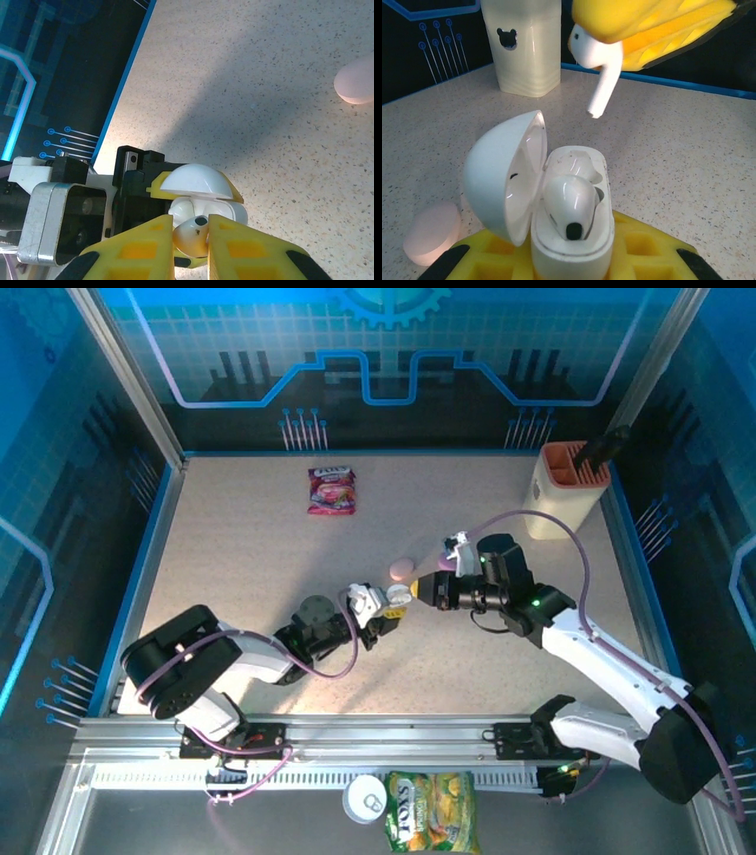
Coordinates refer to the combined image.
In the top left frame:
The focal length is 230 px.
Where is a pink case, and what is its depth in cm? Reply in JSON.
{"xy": [357, 81], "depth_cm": 21.1}
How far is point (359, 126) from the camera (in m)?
0.223
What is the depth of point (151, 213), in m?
0.180
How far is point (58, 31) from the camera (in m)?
0.591
